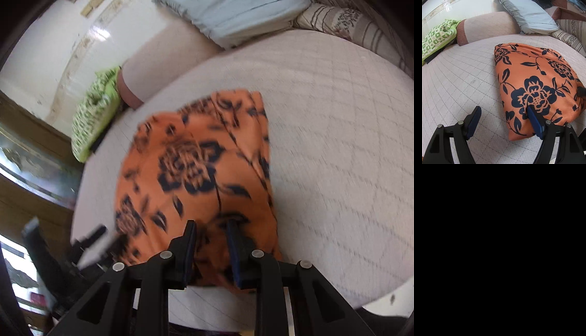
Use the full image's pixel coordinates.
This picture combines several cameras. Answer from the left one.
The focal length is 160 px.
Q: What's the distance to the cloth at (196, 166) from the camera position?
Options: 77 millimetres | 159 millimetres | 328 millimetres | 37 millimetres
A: 159 millimetres
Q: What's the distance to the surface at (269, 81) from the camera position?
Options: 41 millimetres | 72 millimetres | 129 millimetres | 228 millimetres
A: 228 millimetres
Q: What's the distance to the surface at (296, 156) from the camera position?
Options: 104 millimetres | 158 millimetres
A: 158 millimetres
